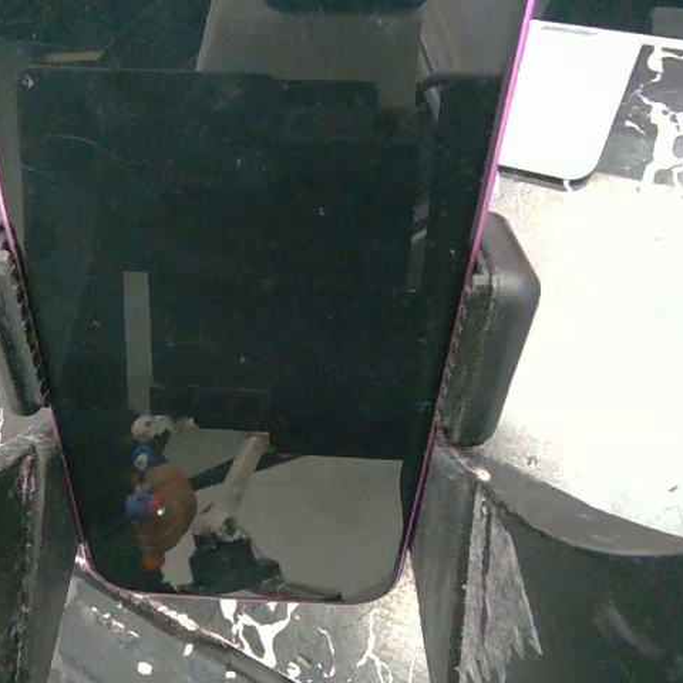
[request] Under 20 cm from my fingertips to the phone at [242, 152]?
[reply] yes
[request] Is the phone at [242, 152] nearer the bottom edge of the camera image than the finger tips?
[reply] no
